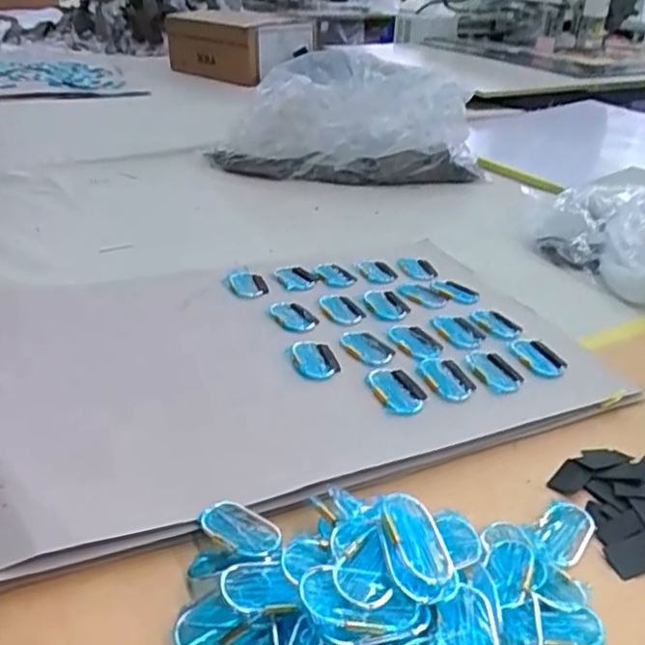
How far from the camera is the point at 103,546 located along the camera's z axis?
0.401 meters

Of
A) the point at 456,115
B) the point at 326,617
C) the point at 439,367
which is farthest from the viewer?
the point at 456,115

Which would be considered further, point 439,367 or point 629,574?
point 439,367

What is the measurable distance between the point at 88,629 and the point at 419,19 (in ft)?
7.220

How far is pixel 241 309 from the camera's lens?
0.690 m

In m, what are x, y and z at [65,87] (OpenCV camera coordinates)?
(-0.627, -0.573, 1.579)

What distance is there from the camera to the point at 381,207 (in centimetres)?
101.5

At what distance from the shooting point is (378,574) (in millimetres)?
326

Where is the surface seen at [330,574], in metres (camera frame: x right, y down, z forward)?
(0.004, 0.126, 0.324)

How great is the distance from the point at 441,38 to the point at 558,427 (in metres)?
1.886

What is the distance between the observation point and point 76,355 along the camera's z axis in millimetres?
733

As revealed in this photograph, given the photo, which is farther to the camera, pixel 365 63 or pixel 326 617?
pixel 365 63

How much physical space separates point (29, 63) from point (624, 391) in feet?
5.368

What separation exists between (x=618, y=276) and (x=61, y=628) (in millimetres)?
673

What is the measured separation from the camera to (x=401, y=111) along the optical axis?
1.069 metres

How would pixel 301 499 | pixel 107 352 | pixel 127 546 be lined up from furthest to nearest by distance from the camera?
1. pixel 107 352
2. pixel 301 499
3. pixel 127 546

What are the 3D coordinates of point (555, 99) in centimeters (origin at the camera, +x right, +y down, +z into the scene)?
(54.6, -52.1, 151.6)

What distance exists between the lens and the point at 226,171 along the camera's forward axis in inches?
43.47

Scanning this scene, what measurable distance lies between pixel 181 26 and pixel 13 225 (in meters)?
1.135

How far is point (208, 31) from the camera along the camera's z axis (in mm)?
1767

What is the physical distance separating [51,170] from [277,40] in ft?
2.770

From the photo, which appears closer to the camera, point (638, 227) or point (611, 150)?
point (638, 227)

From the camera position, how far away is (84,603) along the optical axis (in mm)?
384
